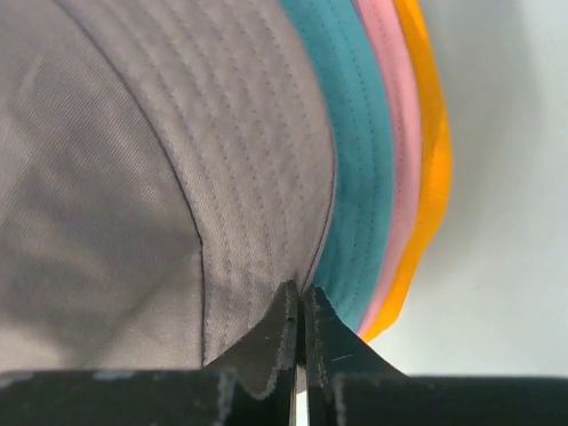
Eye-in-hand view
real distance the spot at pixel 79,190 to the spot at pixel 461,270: 25 centimeters
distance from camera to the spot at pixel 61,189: 14 centimeters
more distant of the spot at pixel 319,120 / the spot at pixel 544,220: The spot at pixel 544,220
